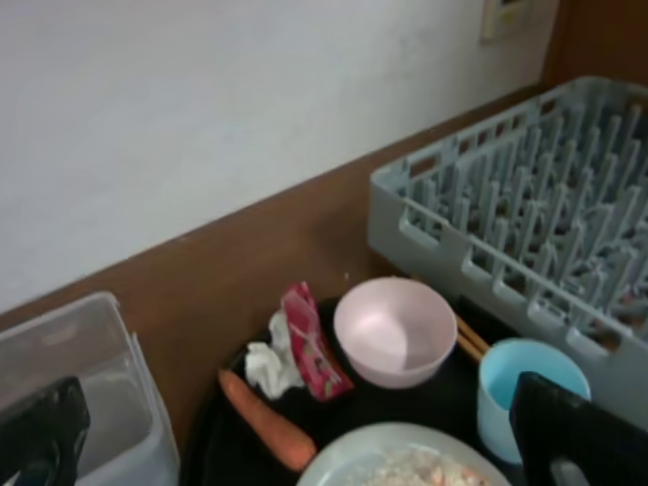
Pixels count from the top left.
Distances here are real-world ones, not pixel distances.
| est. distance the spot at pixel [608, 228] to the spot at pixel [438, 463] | 385 mm |
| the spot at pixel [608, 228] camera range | 567 mm |
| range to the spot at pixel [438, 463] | 371 mm |
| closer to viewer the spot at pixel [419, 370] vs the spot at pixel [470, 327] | the spot at pixel [419, 370] |
